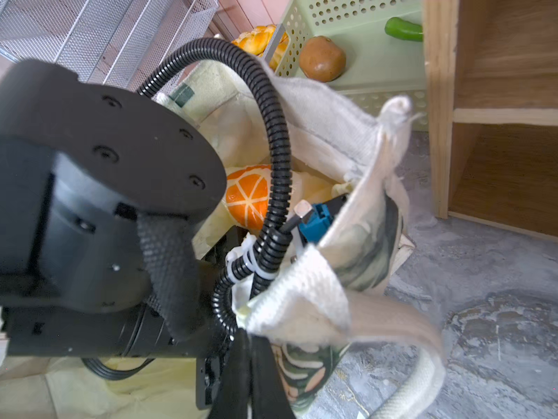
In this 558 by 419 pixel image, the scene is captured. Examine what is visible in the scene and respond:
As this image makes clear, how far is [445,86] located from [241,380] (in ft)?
0.486

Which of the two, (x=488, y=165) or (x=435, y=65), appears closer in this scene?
(x=435, y=65)

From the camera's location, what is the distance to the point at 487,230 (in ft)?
0.852

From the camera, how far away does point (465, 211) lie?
0.256 meters

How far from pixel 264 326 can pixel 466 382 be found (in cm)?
24.7

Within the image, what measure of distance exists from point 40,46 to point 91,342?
516mm

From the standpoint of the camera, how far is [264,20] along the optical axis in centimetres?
54.2

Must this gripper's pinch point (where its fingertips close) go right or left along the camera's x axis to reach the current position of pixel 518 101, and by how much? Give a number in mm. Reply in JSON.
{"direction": "right", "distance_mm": 126}

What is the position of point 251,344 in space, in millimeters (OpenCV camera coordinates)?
(-10, 44, 81)

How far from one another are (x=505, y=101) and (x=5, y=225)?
0.675ft

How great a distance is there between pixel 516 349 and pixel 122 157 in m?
0.315

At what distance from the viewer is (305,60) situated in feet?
1.339

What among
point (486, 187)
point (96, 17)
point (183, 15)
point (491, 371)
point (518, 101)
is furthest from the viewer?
point (183, 15)

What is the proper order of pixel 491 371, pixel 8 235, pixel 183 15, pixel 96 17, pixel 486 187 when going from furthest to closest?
1. pixel 183 15
2. pixel 96 17
3. pixel 486 187
4. pixel 491 371
5. pixel 8 235

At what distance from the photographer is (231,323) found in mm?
135

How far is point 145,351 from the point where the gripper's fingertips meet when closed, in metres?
0.064

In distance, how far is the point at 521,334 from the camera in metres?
0.227

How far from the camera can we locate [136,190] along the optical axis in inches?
2.42

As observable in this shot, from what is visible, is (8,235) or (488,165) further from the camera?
(488,165)

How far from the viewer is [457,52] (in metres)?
0.112

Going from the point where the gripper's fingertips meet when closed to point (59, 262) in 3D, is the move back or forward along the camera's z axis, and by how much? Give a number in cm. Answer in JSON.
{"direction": "back", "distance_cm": 2.8}

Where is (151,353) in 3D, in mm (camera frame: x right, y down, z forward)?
(-69, 73, 119)

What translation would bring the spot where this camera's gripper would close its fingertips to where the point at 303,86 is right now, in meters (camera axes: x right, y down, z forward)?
(0.025, -0.100, 0.012)

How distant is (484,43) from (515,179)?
0.157 meters

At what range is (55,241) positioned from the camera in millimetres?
62

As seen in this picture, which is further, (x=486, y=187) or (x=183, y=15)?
(x=183, y=15)

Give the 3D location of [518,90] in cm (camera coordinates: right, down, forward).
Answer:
(11.3, -5.3, 12.8)
